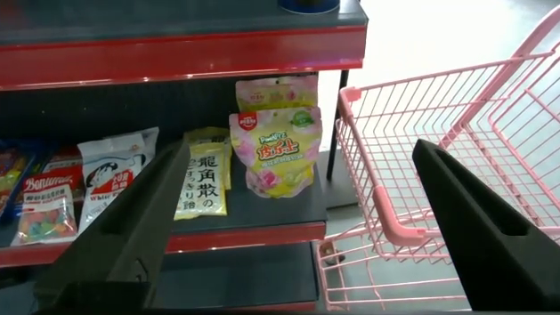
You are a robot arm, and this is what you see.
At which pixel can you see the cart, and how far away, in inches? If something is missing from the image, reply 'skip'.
(401,233), 13.7 in

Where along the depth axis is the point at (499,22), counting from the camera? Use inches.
84.5

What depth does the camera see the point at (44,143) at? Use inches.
28.0

